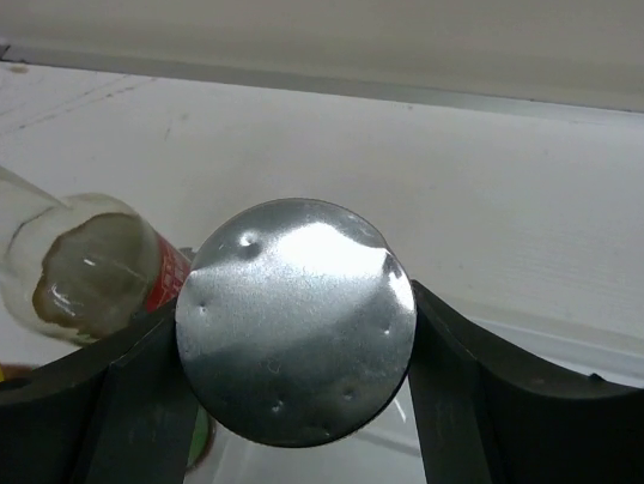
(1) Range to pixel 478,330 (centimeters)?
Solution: 10.1cm
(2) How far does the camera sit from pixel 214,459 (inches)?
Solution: 12.2in
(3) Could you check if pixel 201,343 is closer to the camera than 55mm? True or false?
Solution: False
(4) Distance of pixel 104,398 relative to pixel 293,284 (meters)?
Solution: 0.048m
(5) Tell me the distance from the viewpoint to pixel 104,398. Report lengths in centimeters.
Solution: 7.7cm
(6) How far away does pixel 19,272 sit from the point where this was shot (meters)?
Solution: 0.170m
